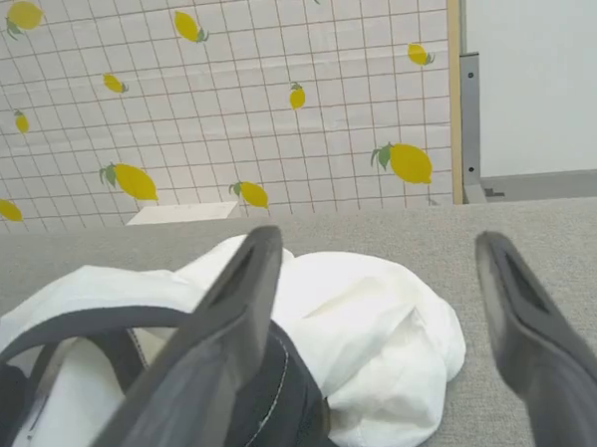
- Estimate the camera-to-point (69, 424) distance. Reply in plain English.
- The depth is 202 millimetres.
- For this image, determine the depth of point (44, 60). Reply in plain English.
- Approximately 981 millimetres.
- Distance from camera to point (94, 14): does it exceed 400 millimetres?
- Yes.
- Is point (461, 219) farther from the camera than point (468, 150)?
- No.
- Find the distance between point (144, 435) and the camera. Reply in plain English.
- Looks like 66 millimetres.
